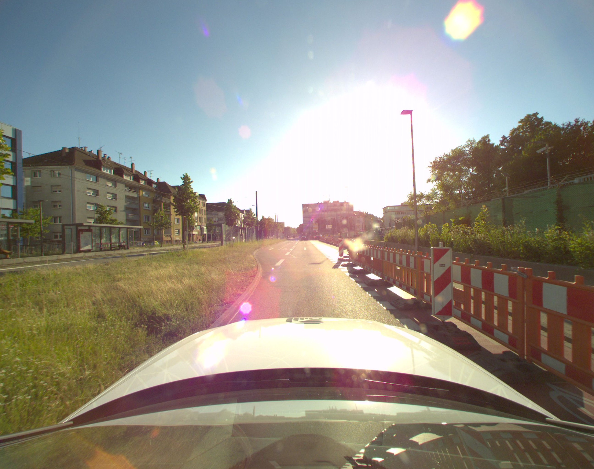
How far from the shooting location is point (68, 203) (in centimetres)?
3962

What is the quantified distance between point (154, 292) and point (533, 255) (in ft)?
31.5

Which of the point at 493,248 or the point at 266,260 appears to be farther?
the point at 266,260

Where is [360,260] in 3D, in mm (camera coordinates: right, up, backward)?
(2513, -1148, -9485)

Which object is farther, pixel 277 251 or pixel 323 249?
pixel 323 249

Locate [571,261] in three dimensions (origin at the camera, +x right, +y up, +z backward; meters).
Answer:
(5.79, -0.61, -4.75)

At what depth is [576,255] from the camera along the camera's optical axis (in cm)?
487

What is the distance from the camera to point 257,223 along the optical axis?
41.5 meters

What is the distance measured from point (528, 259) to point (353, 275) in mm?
4818

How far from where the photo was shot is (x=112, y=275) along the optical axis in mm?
8128

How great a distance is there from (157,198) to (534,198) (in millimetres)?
70663

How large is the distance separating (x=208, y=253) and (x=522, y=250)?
1758 centimetres

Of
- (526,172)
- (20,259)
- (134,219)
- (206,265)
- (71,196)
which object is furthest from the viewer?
(134,219)

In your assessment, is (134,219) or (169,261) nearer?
(169,261)

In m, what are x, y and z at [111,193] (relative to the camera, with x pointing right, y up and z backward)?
(-40.36, 8.28, -47.16)

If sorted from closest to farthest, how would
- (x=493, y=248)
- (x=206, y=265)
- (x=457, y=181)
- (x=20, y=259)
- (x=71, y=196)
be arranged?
(x=493, y=248) → (x=206, y=265) → (x=20, y=259) → (x=71, y=196) → (x=457, y=181)

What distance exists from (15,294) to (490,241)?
13001 mm

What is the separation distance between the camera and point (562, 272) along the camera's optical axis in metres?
4.81

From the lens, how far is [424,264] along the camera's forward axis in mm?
10346

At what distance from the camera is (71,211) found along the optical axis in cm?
3952

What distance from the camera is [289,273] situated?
9074mm

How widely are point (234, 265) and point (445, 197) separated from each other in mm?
62761

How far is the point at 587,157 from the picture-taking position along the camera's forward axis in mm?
23113
